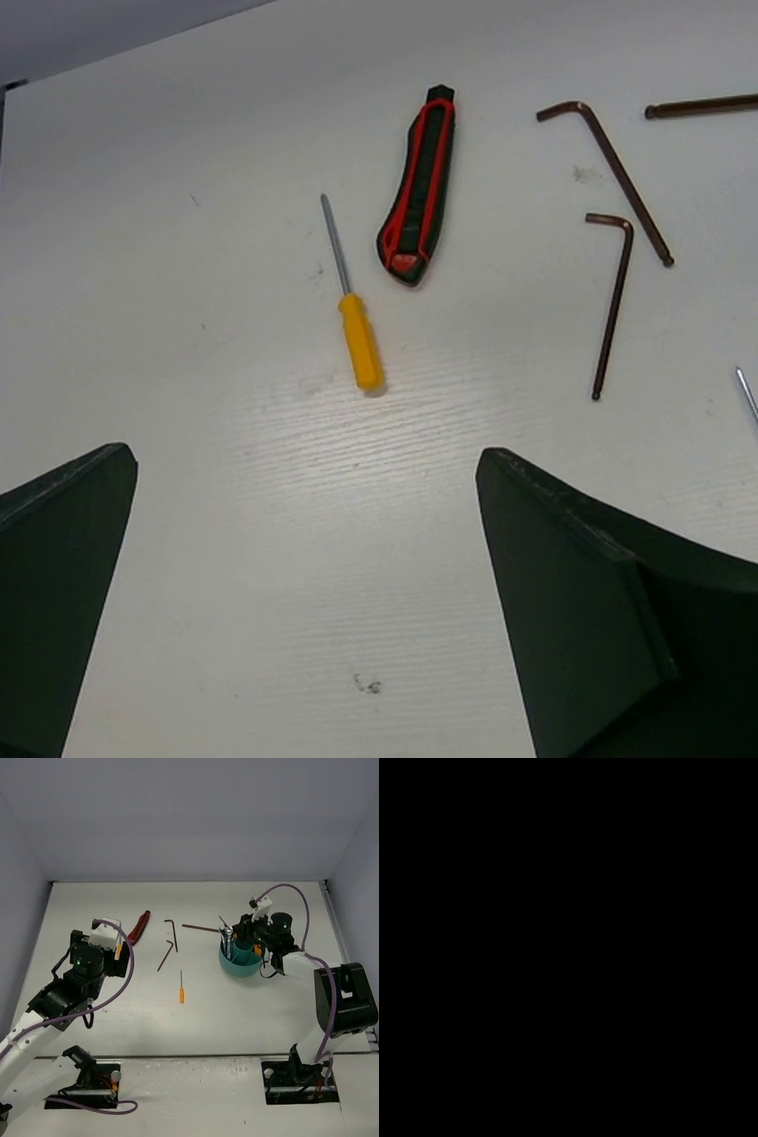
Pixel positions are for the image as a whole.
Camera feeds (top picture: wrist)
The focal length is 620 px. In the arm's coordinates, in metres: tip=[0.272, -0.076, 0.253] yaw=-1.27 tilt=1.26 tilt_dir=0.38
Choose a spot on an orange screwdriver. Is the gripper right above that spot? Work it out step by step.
Orange screwdriver: at (357, 315)
Where the gripper would land: (412, 557)
Gap right in the image ≈ -0.029 m
Gap up in the image ≈ 0.155 m
Image right, in the arm's axes = (cos(yaw), sin(yaw)) = (cos(-1.27), sin(-1.27)) = (0.296, -0.955)
Image up, in the arm's axes = (-sin(yaw), cos(yaw)) = (0.955, 0.296)
Move = gap right × image right + gap up × image up = -0.029 × (0.296, -0.955) + 0.155 × (0.955, 0.296) = (0.139, 0.074) m
Goal = tip + move = (0.272, -0.076) + (0.139, 0.074) = (0.411, -0.002) m
Distance to move = √(0.139² + 0.074²) = 0.157 m
Lined up (within 0.02 m)? 0.157 ≥ 0.02, so no
